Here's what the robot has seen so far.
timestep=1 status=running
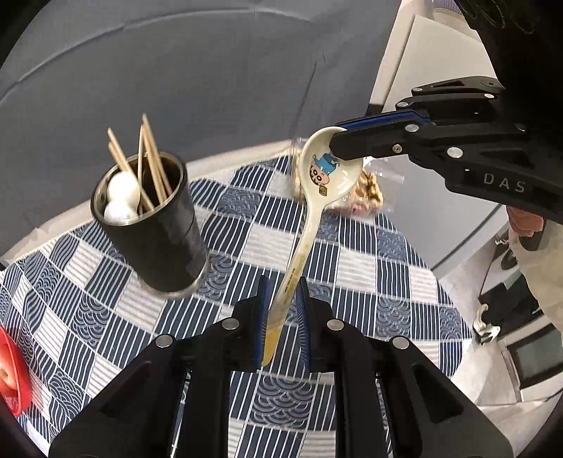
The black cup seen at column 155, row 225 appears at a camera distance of 161 mm.
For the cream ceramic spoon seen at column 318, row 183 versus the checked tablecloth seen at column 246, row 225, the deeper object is the checked tablecloth.
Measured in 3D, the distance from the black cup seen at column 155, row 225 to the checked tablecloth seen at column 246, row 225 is 198 mm.
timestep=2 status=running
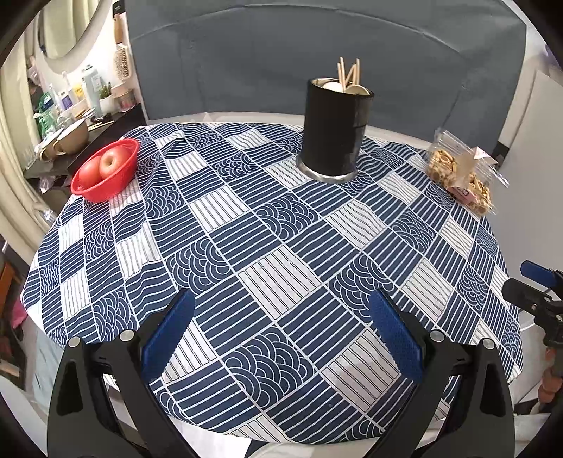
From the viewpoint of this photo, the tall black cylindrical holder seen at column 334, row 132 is 297 mm away.
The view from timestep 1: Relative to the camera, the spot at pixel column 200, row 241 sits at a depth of 266 mm.
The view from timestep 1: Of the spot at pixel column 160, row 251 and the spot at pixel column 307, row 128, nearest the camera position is the spot at pixel column 160, row 251.
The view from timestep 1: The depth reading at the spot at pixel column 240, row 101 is 366 mm.
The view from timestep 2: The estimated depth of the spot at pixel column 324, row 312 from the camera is 230 mm.
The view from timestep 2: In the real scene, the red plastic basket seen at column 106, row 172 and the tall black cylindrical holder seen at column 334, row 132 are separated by 411 mm, point to point.
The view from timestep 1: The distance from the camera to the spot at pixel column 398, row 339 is 65 mm.
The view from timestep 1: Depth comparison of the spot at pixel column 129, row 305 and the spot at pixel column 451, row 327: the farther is the spot at pixel column 451, row 327.
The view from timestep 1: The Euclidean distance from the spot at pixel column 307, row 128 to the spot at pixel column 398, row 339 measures 535 mm.
